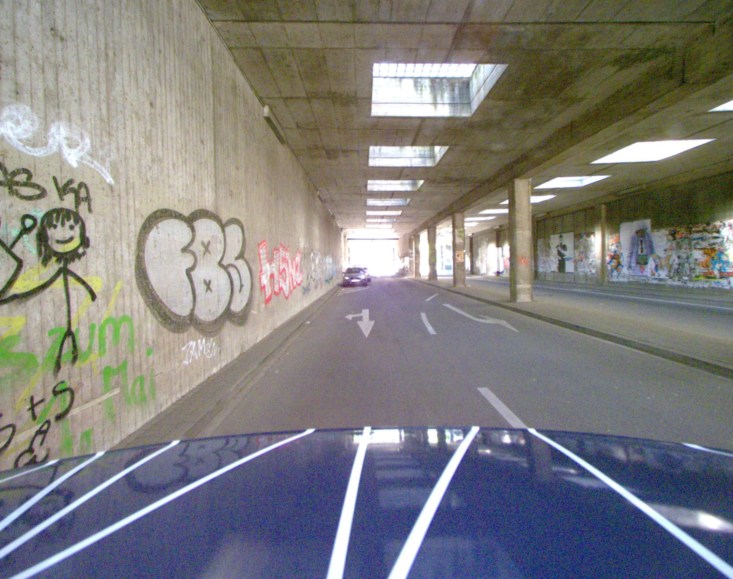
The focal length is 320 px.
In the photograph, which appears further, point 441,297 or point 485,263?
point 485,263

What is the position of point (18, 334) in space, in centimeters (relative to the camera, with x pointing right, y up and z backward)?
(-214, -27, -199)

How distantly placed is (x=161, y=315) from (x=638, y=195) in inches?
770

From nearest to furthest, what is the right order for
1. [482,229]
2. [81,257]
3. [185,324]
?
[81,257] → [185,324] → [482,229]

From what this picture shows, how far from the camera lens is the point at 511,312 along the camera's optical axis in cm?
968

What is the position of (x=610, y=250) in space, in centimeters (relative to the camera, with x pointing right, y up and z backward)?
(1330, 216, -1725)

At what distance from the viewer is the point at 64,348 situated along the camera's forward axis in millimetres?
2293

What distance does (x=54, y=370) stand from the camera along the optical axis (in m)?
2.24

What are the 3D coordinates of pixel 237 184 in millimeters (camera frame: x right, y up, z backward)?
(-2181, 1778, -5292)

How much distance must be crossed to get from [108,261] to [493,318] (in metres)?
8.67

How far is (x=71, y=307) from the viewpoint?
2.35 m

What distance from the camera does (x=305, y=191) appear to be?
11.7 m

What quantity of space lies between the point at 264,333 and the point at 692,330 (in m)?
9.26

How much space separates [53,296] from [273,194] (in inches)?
224

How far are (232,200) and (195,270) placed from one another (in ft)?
5.36

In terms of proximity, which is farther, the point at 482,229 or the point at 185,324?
the point at 482,229

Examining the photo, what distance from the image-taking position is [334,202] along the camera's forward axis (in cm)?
1666

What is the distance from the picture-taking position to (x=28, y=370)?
2.06 meters

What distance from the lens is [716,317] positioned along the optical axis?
8.67 m

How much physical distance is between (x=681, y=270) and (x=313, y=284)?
15414mm

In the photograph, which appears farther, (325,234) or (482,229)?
(482,229)

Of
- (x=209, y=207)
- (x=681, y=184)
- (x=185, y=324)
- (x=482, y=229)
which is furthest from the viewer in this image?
(x=482, y=229)

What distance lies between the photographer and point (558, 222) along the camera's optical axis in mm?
21735
